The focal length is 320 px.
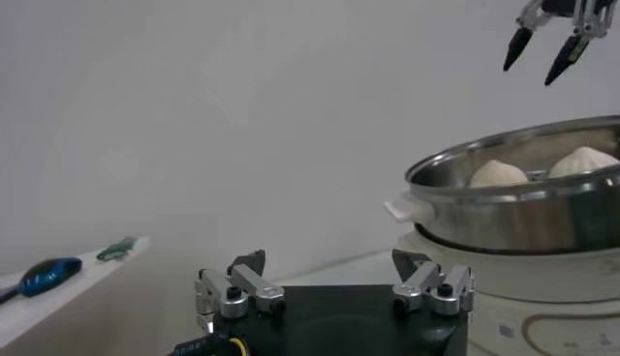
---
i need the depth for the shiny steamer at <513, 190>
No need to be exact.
~12 inches
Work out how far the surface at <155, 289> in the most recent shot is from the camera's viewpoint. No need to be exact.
~30 inches
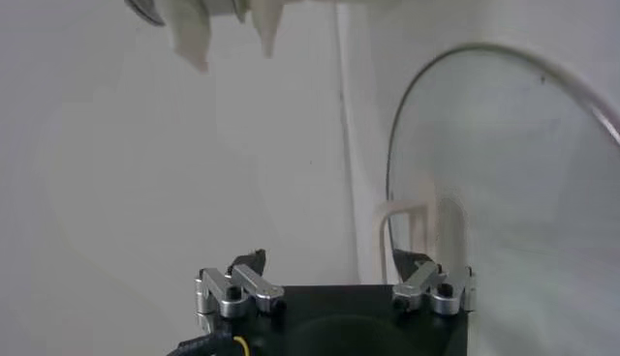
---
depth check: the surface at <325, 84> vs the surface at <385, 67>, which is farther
the surface at <325, 84>
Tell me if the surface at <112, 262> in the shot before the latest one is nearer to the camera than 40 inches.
yes
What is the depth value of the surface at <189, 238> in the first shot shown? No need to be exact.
~29 inches
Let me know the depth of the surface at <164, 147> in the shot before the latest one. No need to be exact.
~27 inches
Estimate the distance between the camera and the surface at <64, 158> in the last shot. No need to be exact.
~19 inches
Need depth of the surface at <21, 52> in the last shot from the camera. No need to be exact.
~18 inches
